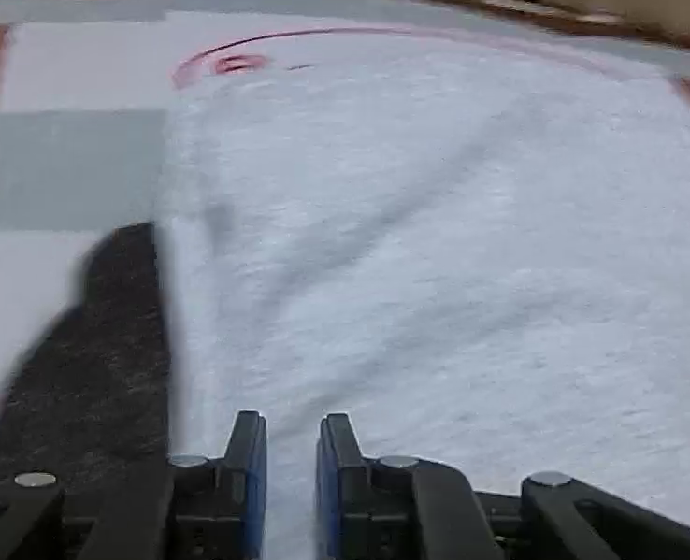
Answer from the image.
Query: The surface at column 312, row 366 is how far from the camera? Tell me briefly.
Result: Somewhere near 17.8 cm.
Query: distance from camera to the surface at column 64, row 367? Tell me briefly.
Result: Approximately 18.8 cm.
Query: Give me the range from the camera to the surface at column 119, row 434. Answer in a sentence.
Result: That's 18.0 cm.
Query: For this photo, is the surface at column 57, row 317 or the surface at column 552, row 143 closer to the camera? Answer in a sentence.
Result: I'd say the surface at column 57, row 317.
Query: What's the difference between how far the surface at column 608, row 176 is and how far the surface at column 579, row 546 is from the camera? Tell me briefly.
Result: 17.7 cm, approximately.
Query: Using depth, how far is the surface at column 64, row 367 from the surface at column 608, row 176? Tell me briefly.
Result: roughly 20.4 cm
